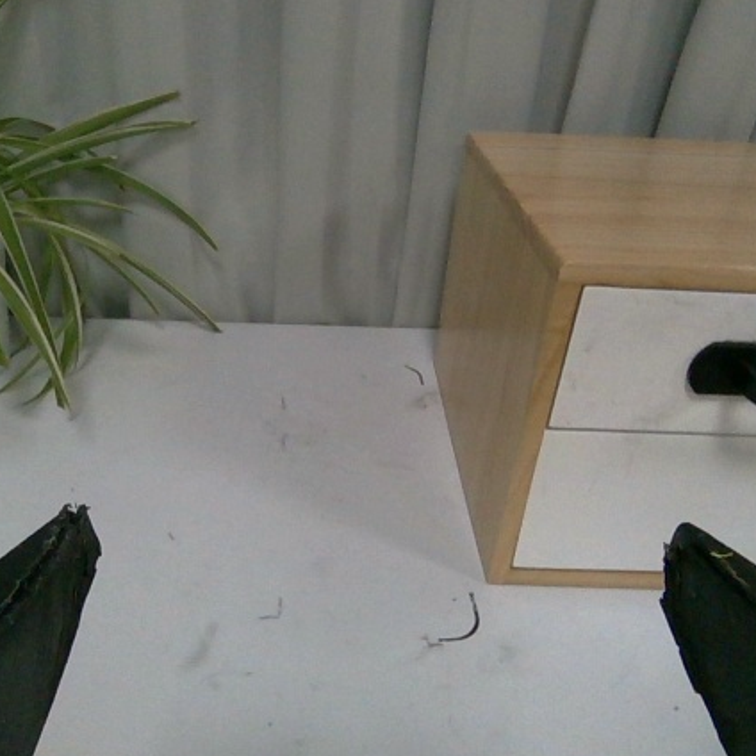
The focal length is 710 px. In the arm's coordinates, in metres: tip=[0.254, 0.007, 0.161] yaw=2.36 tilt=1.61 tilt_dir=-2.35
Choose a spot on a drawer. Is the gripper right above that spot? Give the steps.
Drawer: pixel (626, 357)
Going straight down, the gripper lands: below the image
Offset right in the image ≈ 0.151 m
Offset up in the image ≈ 0.226 m
Image right, in the arm's axes = (cos(yaw), sin(yaw)) = (cos(2.36), sin(2.36)) = (-0.710, 0.704)
Image up, in the arm's axes = (-sin(yaw), cos(yaw)) = (-0.704, -0.710)
Move = offset right × image right + offset up × image up = 0.151 × (-0.710, 0.704) + 0.226 × (-0.704, -0.710) = (-0.266, -0.054) m
Target = tip + move = (0.254, 0.007) + (-0.266, -0.054) = (-0.012, -0.047) m
Length of the move = √((-0.266)² + (-0.054)²) = 0.271 m
Lined up (within 0.02 m)? 0.271 ≥ 0.02, so no
